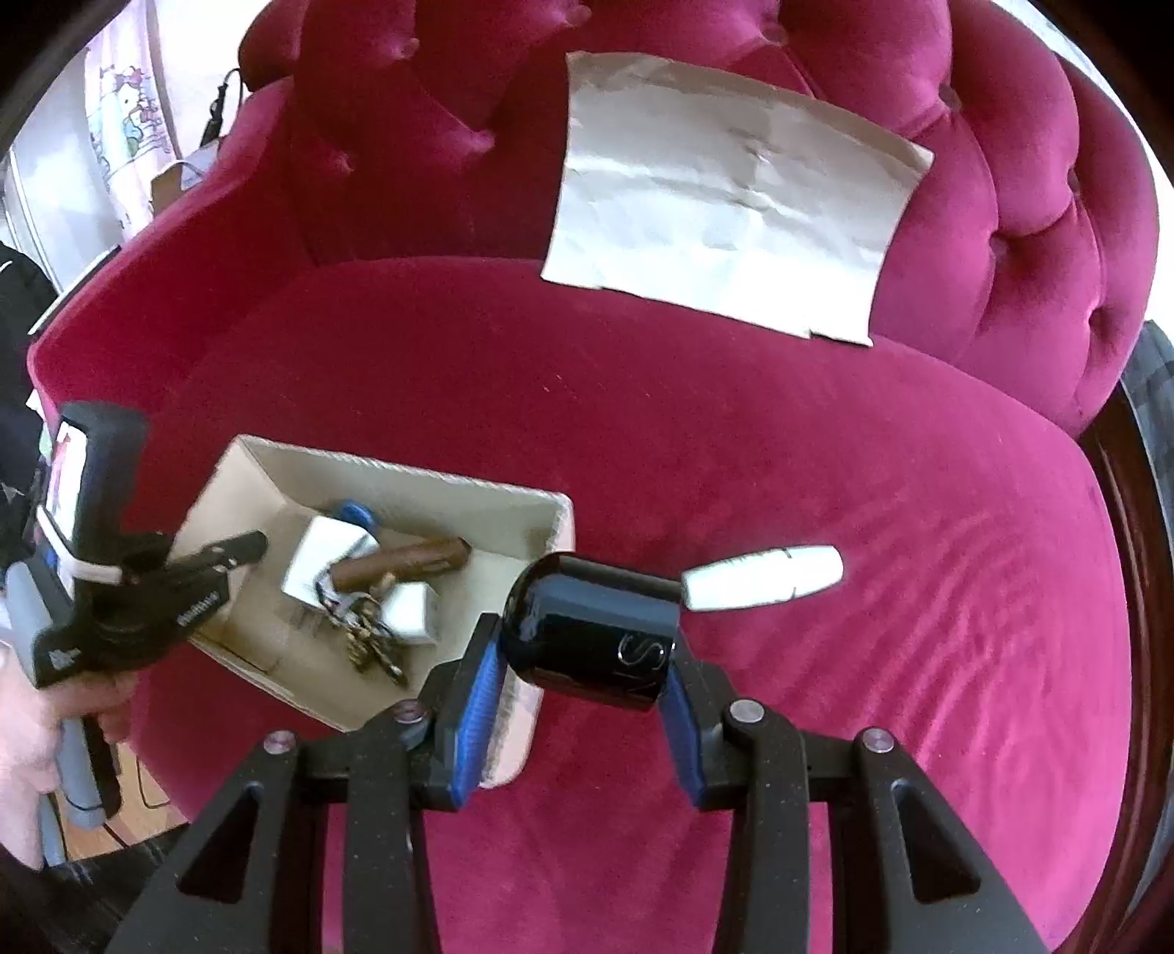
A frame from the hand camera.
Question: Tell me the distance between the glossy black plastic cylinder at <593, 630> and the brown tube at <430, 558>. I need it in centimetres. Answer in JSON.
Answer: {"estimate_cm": 14.8}

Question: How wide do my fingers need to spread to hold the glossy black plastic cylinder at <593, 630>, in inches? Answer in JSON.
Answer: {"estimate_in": 1.5}

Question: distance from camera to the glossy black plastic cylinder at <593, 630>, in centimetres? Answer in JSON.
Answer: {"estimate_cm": 9.5}

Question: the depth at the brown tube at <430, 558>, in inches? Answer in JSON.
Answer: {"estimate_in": 8.7}

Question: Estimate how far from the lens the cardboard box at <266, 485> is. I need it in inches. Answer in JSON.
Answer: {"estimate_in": 9.5}

